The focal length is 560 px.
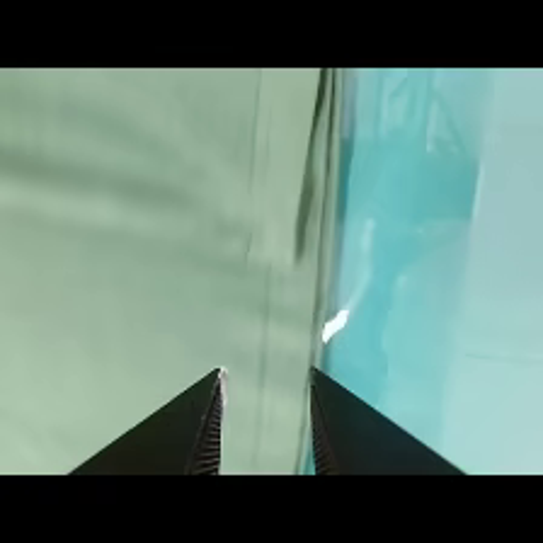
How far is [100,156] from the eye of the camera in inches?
11.04

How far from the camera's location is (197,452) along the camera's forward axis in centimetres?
12.6

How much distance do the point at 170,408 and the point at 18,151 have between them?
208 millimetres

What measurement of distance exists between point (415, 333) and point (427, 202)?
0.070 meters

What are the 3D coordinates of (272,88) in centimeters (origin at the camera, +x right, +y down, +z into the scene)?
(1.7, -9.6, 25.0)

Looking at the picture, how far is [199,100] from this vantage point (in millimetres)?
259

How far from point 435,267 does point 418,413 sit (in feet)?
0.286

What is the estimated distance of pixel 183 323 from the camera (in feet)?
1.033

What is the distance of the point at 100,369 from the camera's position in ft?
1.122

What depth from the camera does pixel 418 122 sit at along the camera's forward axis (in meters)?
0.245

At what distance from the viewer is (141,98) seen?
0.263 m

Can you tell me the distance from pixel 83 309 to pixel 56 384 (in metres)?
0.062

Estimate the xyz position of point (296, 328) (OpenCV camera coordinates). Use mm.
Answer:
(33, 15, 302)

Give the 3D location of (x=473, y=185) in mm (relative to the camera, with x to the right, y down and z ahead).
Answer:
(108, -53, 252)

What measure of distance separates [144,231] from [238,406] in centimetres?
12.0

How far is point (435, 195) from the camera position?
257 millimetres

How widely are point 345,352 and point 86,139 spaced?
175 mm

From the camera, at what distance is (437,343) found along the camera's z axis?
0.290 metres
